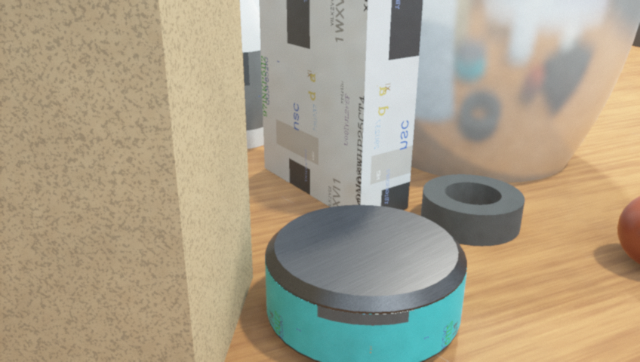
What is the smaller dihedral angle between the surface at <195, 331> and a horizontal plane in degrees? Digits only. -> 89
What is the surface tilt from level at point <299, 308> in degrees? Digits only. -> 90
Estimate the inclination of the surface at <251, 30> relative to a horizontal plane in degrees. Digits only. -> 66
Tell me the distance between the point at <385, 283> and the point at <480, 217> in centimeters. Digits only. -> 11.0
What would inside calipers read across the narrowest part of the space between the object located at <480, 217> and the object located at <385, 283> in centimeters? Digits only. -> 4.1
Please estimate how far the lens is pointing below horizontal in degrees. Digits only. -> 23
